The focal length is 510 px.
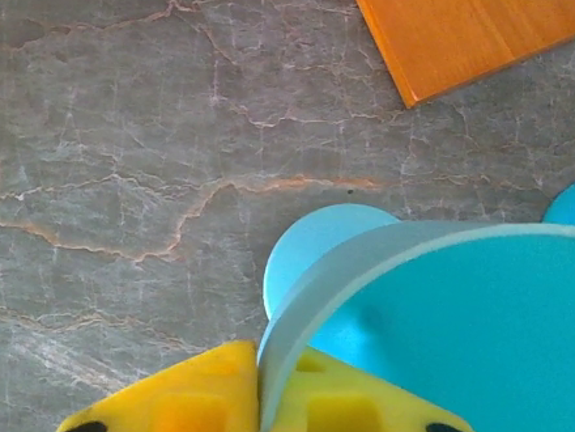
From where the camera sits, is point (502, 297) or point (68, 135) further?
point (68, 135)

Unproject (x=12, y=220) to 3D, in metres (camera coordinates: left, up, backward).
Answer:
(0.137, -0.002, -0.248)

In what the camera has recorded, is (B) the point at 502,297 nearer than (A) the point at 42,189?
Yes

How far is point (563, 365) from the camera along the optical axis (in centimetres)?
11.0

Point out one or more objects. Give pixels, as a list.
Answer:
- upright blue wine glass (495, 363)

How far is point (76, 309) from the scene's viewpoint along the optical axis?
24.7 cm

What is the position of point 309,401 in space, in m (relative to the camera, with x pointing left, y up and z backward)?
(-0.003, -0.025, -0.072)

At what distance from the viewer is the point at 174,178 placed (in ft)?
0.808

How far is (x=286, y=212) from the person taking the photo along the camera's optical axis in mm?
245

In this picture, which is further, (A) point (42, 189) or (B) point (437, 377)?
(A) point (42, 189)

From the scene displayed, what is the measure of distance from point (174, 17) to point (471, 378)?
210 millimetres

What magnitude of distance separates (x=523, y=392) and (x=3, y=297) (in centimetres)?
23.2

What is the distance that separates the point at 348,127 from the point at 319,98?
0.78 inches

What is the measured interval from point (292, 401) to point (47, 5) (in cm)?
25.4

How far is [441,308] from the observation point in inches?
4.92

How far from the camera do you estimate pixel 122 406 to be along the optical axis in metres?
0.069

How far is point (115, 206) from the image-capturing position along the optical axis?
0.810 feet

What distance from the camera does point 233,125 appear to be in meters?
0.246
